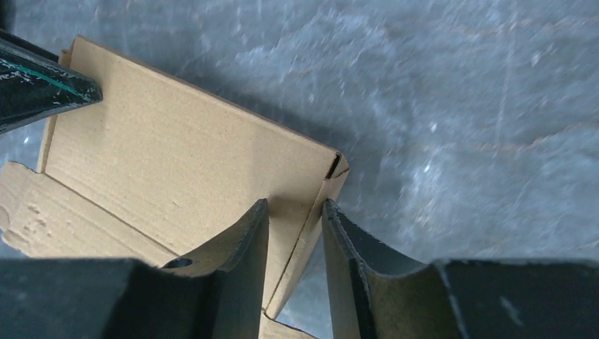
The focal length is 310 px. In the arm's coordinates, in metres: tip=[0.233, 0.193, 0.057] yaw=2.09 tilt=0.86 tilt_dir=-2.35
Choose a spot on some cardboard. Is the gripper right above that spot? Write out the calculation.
Cardboard: pixel (161, 162)
Spot straight below the gripper: (294, 204)
Error right in the picture ≈ -0.076 m
Error up in the picture ≈ 0.019 m
Picture right, in the arm's axes = (cos(yaw), sin(yaw)) = (cos(2.09), sin(2.09)) = (-0.496, 0.868)
Picture up, in the arm's axes = (-sin(yaw), cos(yaw)) = (-0.868, -0.496)
Move = error right × picture right + error up × picture up = -0.076 × (-0.496, 0.868) + 0.019 × (-0.868, -0.496) = (0.021, -0.075) m
New position = tip + move = (0.233, 0.193) + (0.021, -0.075) = (0.254, 0.118) m
Distance to move = √(0.021² + (-0.075)²) = 0.078 m
Lined up (within 0.02 m)? 0.078 ≥ 0.02, so no
